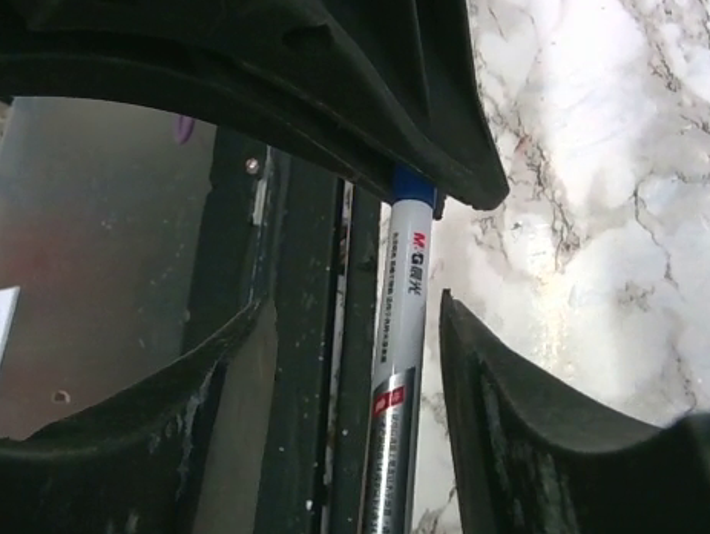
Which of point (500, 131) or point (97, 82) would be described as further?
point (500, 131)

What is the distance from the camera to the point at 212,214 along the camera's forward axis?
1.507 ft

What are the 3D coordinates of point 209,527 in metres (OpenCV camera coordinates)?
(-0.022, 0.040, 0.095)

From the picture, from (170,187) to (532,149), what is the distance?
0.305 metres

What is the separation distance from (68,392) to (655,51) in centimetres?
48.0

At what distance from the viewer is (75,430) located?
7.3cm

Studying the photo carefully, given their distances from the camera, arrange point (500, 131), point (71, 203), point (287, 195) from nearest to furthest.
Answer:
point (500, 131)
point (287, 195)
point (71, 203)

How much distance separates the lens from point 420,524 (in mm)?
298

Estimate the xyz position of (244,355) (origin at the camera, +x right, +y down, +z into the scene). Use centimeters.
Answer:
(-2.0, 1.6, 11.4)

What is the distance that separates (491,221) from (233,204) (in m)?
0.206

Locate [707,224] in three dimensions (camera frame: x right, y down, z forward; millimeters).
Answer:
(159, -19, 263)

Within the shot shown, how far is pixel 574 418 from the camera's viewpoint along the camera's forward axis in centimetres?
7.8

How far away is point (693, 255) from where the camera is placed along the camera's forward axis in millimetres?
263

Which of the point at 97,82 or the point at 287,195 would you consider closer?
the point at 97,82

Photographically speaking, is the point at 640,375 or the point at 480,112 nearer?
the point at 480,112

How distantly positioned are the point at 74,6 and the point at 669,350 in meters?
0.261

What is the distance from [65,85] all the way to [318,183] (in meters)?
0.314

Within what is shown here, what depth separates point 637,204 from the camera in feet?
0.930

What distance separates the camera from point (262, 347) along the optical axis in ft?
0.422

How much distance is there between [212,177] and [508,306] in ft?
0.881

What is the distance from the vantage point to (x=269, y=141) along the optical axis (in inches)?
5.26

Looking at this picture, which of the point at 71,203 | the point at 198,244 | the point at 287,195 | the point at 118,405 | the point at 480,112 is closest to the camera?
the point at 118,405

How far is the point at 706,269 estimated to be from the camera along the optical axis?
258 millimetres
